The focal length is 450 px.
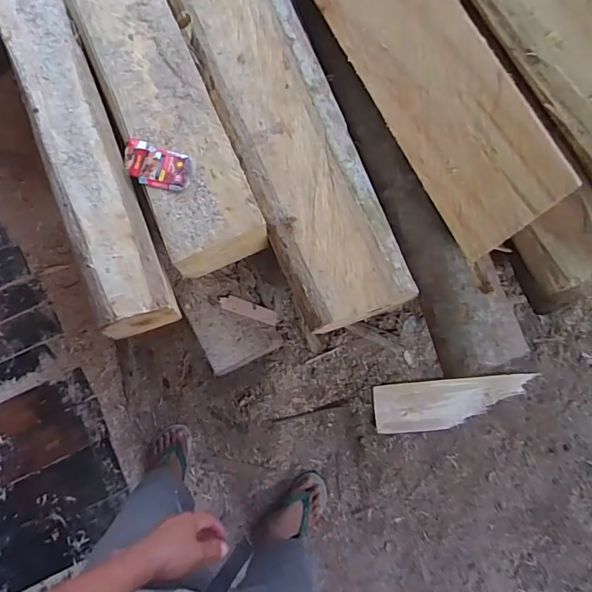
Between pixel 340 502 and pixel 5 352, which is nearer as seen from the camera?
pixel 340 502

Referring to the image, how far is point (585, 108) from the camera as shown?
2.568ft

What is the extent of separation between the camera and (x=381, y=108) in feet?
2.82

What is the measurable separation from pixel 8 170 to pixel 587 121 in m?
1.70

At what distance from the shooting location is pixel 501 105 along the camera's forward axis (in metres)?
0.77

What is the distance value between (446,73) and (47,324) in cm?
135.5

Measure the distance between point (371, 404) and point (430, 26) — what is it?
0.94 m

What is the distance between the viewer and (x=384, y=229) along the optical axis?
0.88 m

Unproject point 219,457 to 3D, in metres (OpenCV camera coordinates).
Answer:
(-0.238, 0.506, 1.410)

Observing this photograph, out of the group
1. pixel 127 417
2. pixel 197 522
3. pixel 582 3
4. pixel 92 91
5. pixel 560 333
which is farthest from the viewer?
pixel 127 417

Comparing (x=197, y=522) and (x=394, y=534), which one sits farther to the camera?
(x=394, y=534)

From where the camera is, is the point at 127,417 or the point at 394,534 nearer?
the point at 394,534

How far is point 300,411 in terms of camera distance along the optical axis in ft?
4.49

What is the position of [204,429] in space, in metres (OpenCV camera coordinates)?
(-0.289, 0.421, 1.422)

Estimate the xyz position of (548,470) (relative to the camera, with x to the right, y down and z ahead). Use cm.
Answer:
(69.5, 48.1, 124.9)

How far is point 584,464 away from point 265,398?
89.7cm

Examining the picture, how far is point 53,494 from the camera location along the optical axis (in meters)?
1.37

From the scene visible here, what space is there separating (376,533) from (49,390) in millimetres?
1093

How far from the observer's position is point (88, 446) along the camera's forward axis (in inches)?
54.89

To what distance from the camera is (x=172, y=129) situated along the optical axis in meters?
0.91

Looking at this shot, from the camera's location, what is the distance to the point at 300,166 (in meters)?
0.90

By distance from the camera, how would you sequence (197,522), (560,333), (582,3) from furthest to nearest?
(560,333) > (582,3) > (197,522)

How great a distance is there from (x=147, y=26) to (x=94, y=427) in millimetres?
1123
